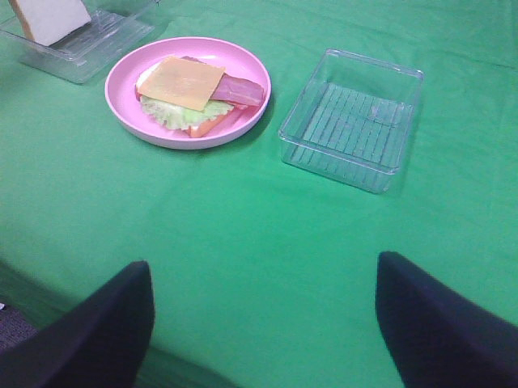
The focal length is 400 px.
Along the approach axis only, how far from the fingertips to the plate at (122, 104) in inches?
15.4 inches

Is the tool tip left of the plate at (122, 104)? Reply YES or NO.
NO

